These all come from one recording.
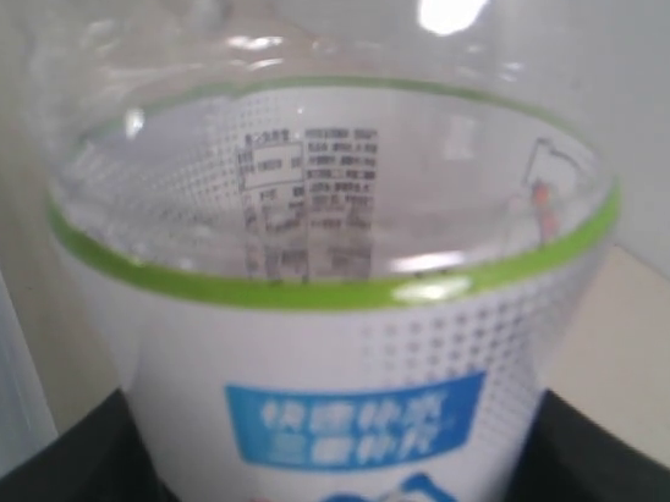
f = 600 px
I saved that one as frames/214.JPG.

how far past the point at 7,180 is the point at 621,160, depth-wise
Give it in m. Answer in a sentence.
Relative to the point at 7,180, the point at 621,160 is further back by 0.07 meters.
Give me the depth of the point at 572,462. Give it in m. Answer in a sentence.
From where the picture was taken, the point at 572,462 is about 0.07 meters away.
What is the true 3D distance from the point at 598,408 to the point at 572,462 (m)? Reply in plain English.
Straight-line distance, the point at 598,408 to the point at 572,462: 0.22 meters.
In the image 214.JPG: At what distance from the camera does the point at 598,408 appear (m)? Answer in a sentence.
The estimated depth of the point at 598,408 from the camera is 0.27 meters.
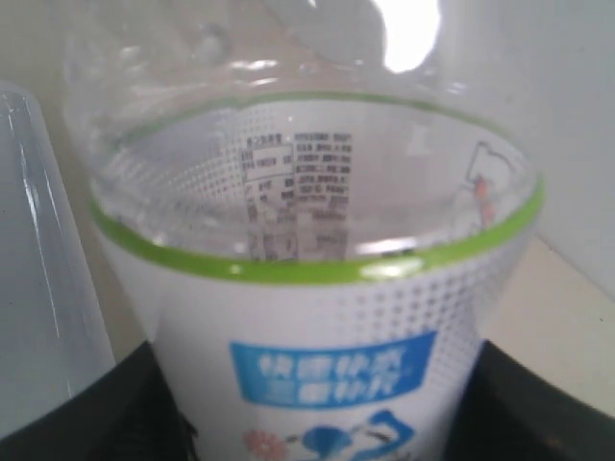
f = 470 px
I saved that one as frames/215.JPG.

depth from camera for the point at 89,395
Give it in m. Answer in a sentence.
The range from the camera to the point at 89,395 is 0.07 meters.
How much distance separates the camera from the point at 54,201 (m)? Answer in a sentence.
In this image, the depth of the point at 54,201 is roughly 0.24 meters.
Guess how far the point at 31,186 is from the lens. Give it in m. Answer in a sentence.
The distance between the camera and the point at 31,186 comes out to 0.24 meters.
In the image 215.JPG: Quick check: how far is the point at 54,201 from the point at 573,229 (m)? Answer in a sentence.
The actual distance between the point at 54,201 and the point at 573,229 is close to 0.34 meters.
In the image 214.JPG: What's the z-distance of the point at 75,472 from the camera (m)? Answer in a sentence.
By my estimate, the point at 75,472 is 0.07 meters from the camera.
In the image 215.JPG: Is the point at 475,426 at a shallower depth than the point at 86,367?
Yes.
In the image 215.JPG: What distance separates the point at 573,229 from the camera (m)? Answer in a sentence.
The camera is separated from the point at 573,229 by 0.35 meters.
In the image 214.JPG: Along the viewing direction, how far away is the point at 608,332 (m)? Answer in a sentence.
Measured from the camera, the point at 608,332 is 0.31 meters away.
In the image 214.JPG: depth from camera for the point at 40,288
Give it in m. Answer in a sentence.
The image puts the point at 40,288 at a depth of 0.24 meters.
